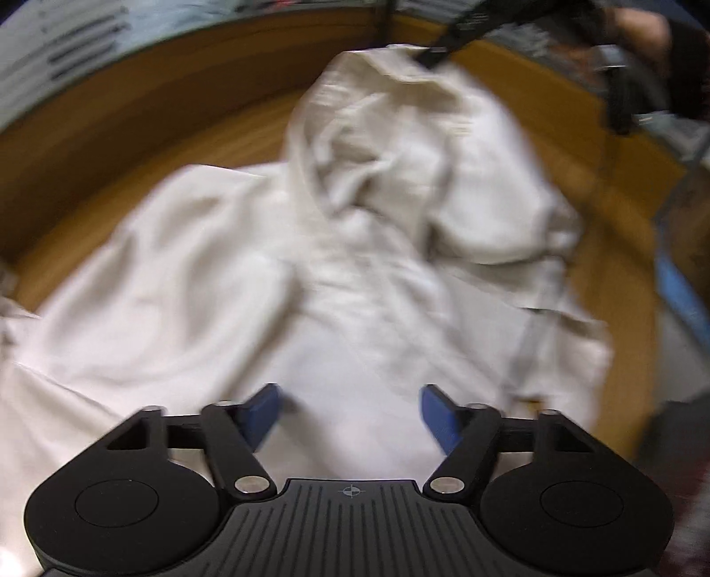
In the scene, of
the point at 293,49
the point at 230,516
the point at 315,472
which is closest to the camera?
the point at 230,516

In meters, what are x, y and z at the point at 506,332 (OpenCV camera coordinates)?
(0.098, 0.019, 0.197)

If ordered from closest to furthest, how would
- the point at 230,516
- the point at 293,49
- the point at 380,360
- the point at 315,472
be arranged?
the point at 230,516, the point at 315,472, the point at 380,360, the point at 293,49

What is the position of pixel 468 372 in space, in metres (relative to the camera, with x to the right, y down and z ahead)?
(0.063, 0.038, 0.174)

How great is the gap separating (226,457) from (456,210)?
0.689ft

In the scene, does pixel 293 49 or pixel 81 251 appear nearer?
pixel 81 251

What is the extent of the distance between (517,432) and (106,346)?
0.202 meters

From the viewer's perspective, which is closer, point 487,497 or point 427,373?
point 487,497

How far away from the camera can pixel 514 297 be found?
8.41 inches

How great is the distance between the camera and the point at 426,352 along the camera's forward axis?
177 millimetres

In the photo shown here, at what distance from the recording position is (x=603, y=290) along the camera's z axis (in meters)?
0.232

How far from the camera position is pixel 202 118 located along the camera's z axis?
31.7cm

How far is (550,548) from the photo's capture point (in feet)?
0.112

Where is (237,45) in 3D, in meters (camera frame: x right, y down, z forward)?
(-0.132, -0.292, 0.276)

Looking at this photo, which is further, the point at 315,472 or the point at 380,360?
the point at 380,360

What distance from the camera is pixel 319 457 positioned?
141 mm

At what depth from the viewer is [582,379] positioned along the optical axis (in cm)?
18.2

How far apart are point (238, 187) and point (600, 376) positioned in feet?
0.995

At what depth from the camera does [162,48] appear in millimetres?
215

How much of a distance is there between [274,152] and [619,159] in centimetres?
47.7

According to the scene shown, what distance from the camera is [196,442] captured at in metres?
0.069

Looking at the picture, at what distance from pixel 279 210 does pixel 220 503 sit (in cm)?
21.2

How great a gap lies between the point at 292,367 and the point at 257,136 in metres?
0.265
